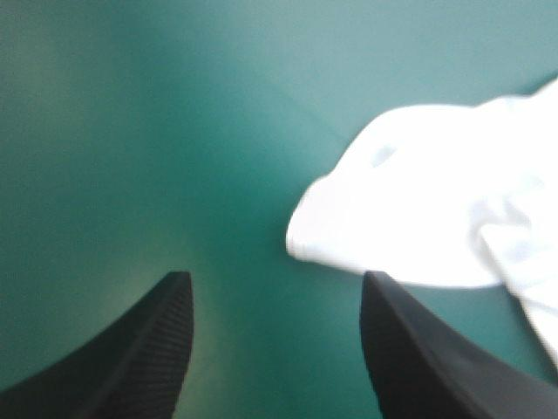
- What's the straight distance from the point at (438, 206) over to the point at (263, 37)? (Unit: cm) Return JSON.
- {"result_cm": 11.8}
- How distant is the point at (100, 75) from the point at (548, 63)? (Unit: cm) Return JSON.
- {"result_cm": 21.8}
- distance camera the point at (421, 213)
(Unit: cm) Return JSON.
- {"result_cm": 20.5}
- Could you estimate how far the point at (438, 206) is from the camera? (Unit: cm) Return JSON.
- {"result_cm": 20.6}
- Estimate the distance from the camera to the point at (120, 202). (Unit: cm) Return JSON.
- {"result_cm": 21.9}
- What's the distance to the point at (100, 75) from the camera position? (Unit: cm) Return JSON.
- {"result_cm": 21.8}
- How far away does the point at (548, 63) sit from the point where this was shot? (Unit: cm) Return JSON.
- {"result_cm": 20.7}
